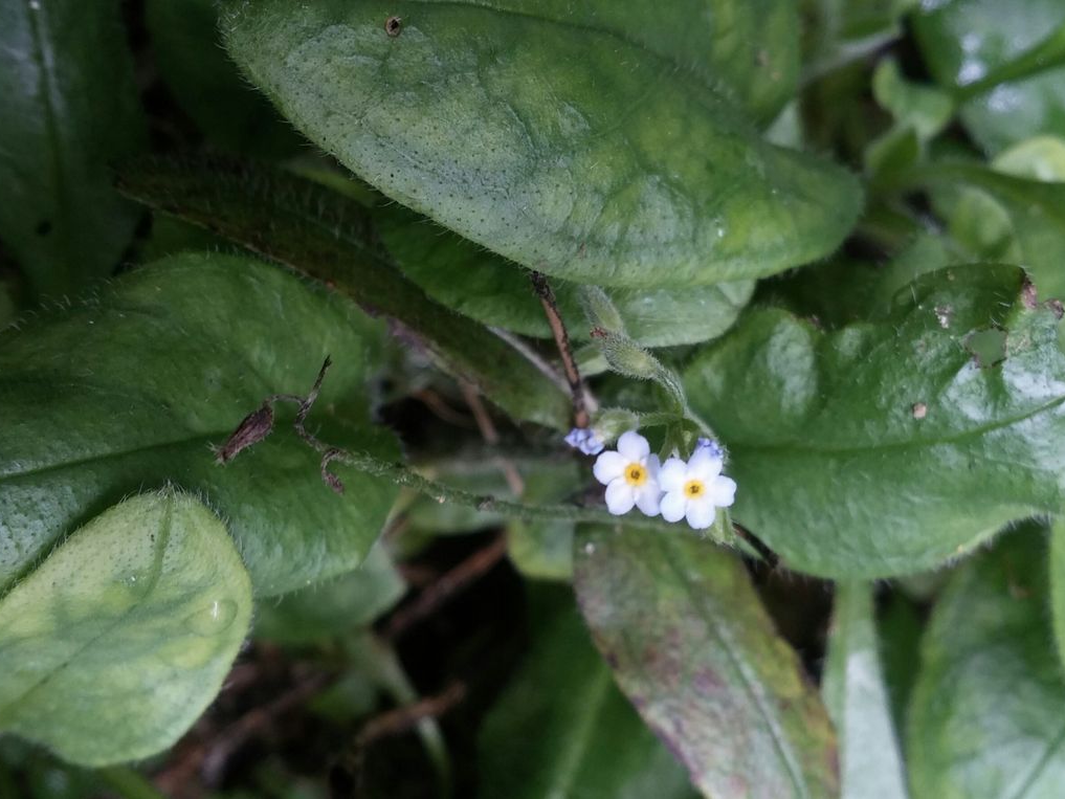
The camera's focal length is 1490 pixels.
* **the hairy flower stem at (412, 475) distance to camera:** 14.5 cm
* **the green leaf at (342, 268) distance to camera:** 15.5 cm
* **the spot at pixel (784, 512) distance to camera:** 15.3 cm
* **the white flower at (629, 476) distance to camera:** 14.4 cm
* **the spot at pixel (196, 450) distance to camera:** 13.6 cm
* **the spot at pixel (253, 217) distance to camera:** 15.4 cm
